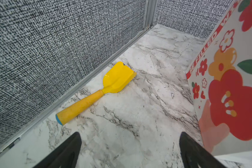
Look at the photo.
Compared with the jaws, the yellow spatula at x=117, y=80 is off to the left.
